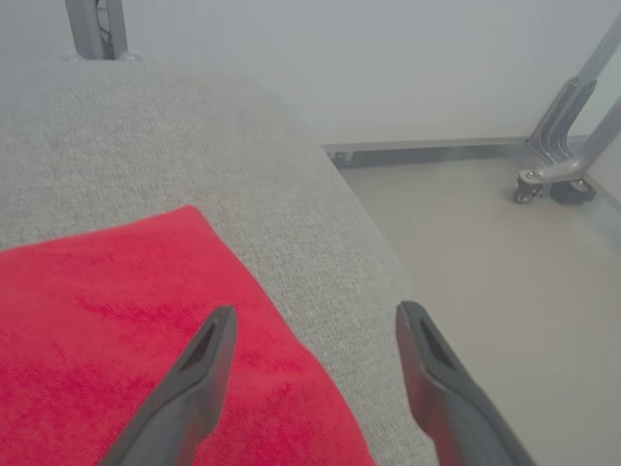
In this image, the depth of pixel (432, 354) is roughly 3.4 inches.
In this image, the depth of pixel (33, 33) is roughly 20.7 inches.
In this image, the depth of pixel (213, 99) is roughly 11.6 inches.
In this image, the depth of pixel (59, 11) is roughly 20.5 inches.
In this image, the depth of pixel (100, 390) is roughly 4.9 inches.
